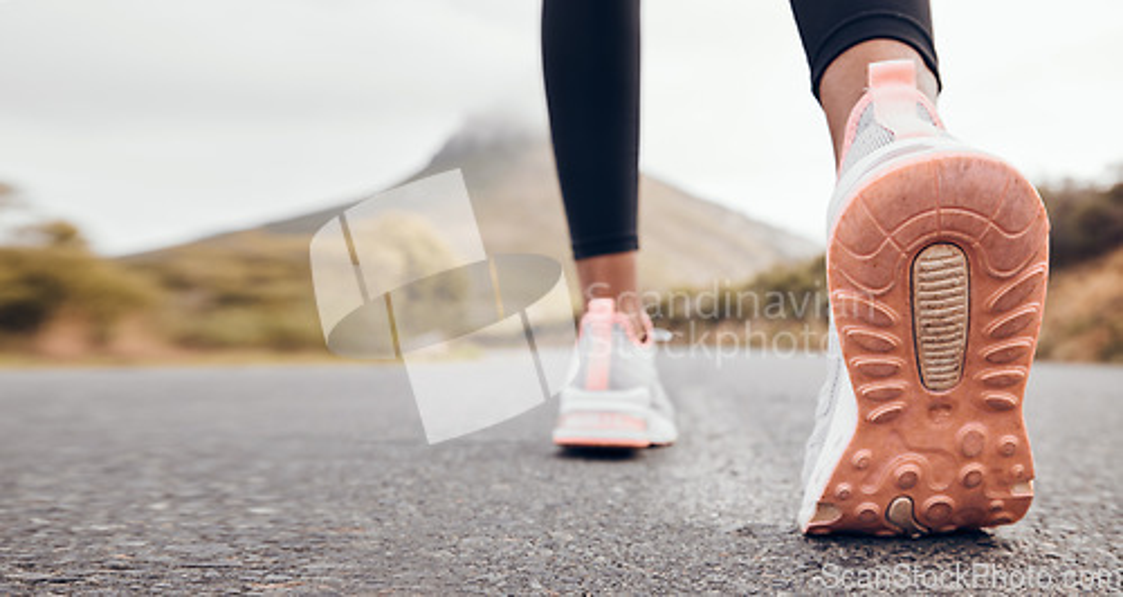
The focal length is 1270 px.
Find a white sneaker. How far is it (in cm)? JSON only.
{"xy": [926, 326], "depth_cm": 59.7}
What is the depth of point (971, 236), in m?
0.582
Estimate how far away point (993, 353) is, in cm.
60.0
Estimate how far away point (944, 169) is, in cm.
57.6
